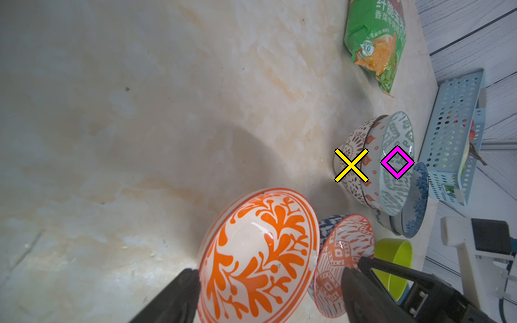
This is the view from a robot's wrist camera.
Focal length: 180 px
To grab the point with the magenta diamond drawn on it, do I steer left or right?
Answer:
right
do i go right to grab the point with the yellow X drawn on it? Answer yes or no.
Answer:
yes
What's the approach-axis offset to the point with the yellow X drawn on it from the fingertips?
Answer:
0.131 meters
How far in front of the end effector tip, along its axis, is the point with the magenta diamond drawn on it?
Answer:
0.175 meters
